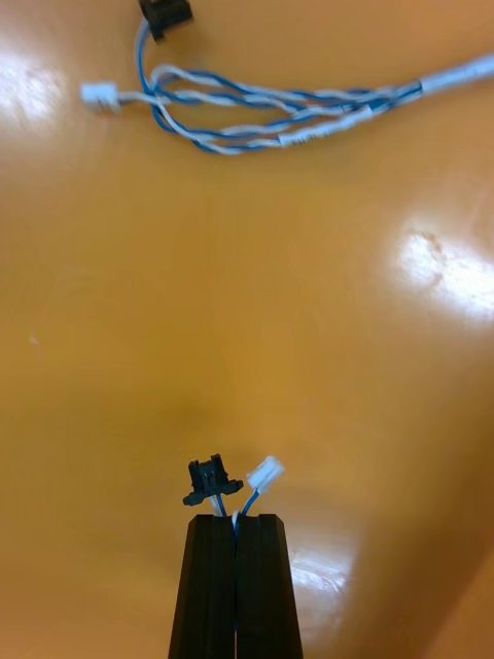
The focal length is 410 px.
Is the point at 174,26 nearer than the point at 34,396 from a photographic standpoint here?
Yes

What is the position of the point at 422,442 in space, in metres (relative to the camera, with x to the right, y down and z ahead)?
(0.058, 0.035, 0.126)

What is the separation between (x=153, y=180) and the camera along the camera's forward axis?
10.4cm

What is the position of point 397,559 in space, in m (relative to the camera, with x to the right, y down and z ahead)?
(0.054, 0.078, 0.137)

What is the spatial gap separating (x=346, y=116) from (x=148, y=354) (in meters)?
0.08

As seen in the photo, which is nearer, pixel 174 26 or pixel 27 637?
pixel 174 26

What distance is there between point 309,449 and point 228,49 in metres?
0.11

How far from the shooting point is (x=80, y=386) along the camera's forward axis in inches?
4.58

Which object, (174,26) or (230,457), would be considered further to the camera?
(230,457)

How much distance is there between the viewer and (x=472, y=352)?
0.12 m

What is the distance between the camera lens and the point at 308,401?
0.397 ft

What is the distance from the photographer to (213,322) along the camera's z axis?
0.374 ft

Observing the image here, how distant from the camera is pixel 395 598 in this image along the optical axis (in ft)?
0.46

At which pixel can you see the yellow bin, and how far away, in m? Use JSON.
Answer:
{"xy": [248, 309], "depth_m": 0.114}

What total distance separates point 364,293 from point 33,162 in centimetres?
9.4

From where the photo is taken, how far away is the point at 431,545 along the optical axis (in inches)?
5.35

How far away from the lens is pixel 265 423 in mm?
122
